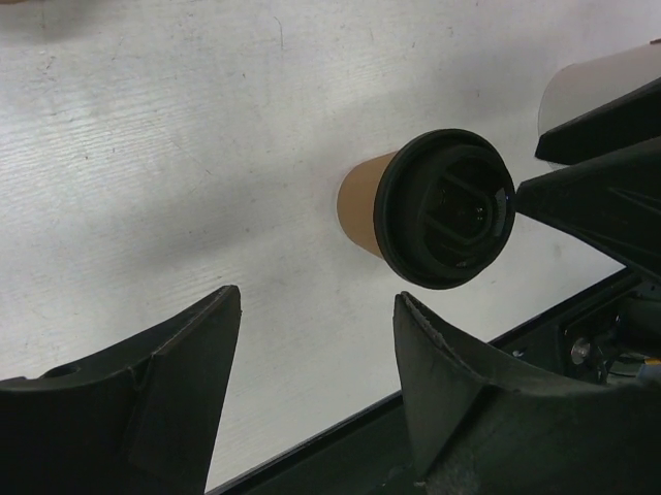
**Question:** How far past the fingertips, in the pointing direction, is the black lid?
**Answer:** about 73 millimetres

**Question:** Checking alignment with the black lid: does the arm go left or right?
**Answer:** right

